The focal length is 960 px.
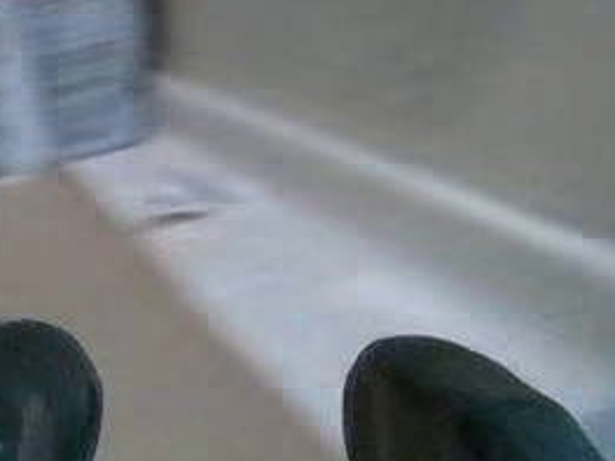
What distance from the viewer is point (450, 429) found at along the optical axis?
3.17 inches

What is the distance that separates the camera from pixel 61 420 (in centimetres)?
8.4

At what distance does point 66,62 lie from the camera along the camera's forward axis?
52.5cm

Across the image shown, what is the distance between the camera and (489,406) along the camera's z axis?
8.0cm

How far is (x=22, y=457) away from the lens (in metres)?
0.070

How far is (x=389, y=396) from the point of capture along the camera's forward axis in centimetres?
9.6

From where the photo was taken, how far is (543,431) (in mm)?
76
